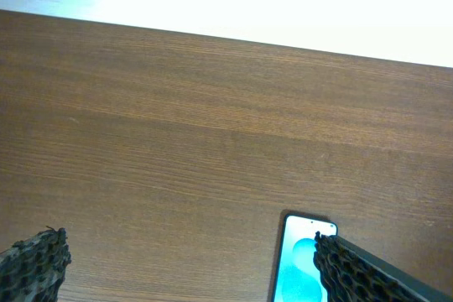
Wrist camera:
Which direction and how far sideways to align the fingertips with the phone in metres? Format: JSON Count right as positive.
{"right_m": 0.142}

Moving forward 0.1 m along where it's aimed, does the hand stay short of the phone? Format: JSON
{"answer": true}

